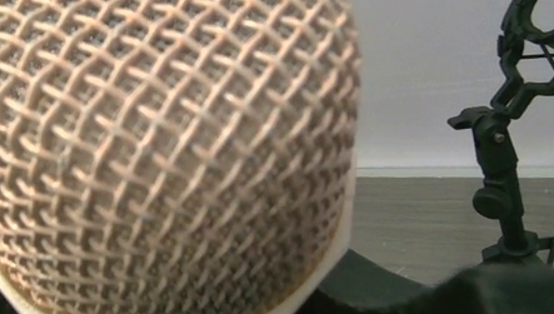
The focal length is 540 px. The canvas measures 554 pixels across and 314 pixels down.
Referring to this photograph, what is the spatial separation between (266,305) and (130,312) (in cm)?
1.8

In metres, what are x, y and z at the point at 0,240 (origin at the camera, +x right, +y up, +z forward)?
(-0.032, -0.010, 0.059)

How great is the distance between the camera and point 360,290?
0.08 metres

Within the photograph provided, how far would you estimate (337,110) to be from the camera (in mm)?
61

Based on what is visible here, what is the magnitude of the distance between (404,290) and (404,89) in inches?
22.60

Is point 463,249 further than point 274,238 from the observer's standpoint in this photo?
Yes

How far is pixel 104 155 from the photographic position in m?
0.05

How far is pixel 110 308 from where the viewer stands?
0.206ft

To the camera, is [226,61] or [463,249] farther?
[463,249]

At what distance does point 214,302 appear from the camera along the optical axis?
0.07 meters

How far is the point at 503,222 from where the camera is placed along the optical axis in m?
0.40

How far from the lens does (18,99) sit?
0.171 ft

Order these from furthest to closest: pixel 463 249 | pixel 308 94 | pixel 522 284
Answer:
pixel 463 249
pixel 308 94
pixel 522 284

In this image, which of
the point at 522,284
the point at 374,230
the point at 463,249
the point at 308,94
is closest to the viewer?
the point at 522,284

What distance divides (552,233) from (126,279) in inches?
21.25

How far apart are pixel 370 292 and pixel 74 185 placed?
4.2 cm

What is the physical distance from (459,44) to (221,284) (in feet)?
1.83

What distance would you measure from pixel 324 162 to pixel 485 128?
1.054ft

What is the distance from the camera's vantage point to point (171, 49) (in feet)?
0.18

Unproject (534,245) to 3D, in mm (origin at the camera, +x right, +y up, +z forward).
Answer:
(177, -61, 420)

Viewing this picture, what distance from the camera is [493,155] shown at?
36.8 cm

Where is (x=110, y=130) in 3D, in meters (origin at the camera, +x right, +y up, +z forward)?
(-0.017, 0.003, 0.052)

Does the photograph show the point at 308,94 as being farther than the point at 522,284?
Yes
